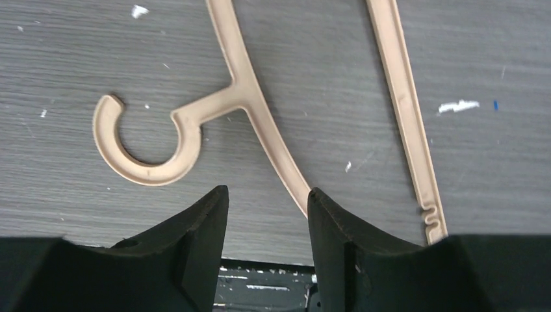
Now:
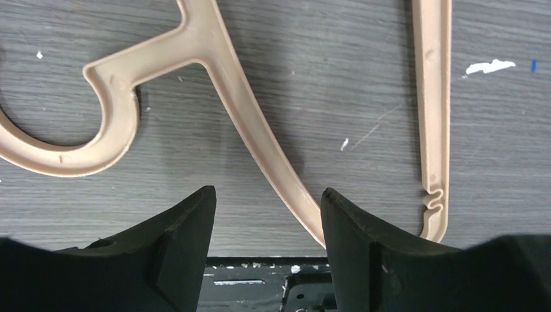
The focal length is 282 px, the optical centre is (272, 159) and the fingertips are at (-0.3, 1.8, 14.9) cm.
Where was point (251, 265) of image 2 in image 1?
[278, 271]
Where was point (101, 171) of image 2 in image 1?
[171, 182]
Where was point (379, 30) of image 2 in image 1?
[364, 84]
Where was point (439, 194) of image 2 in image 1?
[433, 210]
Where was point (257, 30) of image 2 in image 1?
[280, 87]
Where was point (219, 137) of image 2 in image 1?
[254, 160]
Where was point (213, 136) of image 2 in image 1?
[250, 159]
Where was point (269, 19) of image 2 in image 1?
[287, 79]
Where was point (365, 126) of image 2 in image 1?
[363, 153]
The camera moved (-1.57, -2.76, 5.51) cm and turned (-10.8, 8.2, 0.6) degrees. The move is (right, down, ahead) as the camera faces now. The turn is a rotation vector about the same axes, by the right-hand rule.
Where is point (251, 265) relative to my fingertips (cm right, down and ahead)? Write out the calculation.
Match in image 1: (278, 271)
Lens distortion: small
Without the rotation = (278, 271) rotated by (10.8, -8.2, -0.6) degrees = (239, 214)
Disparity in y = 214 − 265 = -51 px
Pixels from centre = 214 − 159 = 55 px
Depth = (focal length × move down − pixels from centre × move ahead) / disparity = (282 × (-2.76) − 55 × 5.51) / (-51) = (-778.32 − 303.05) / (-51) = -1081.37 / (-51) = 21.2 cm
Right of the camera = (x − centre x) × depth / focal length = (251 − 272) × 21.2 / 282 = -1.6 cm
Down from the camera = (y − centre y) × depth / focal length = (265 − 159) × 21.2 / 282 = 8.0 cm
Offset = (right, down, depth) − fingertips = (-1.6, 8.0, 21.2) − (-0.3, 1.8, 14.9) = (-1.3, 6.2, 6.3) cm
Between the fingers? no
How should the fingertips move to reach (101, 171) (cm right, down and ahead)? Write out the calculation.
Match in image 1: (171, 182)
Lens distortion: small
Without the rotation = (171, 182) rotated by (10.8, -8.2, -0.6) degrees = (122, 130)
Disparity in y = 130 − 171 = -41 px
Pixels from centre = 130 − 159 = -29 px
Depth = (focal length × move down − pixels from centre × move ahead) / disparity = (282 × (-2.76) − (-29) × 5.51) / (-41) = (-778.32 − (-159.79)) / (-41) = -618.53 / (-41) = 15.1 cm
Right of the camera = (x − centre x) × depth / focal length = (101 − 272) × 15.1 / 282 = -9.2 cm
Down from the camera = (y − centre y) × depth / focal length = (171 − 159) × 15.1 / 282 = 0.6 cm
Offset = (right, down, depth) − fingertips = (-9.2, 0.6, 15.1) − (-0.3, 1.8, 14.9) = (-8.9, -1.2, 0.2) cm
Between the fingers? no
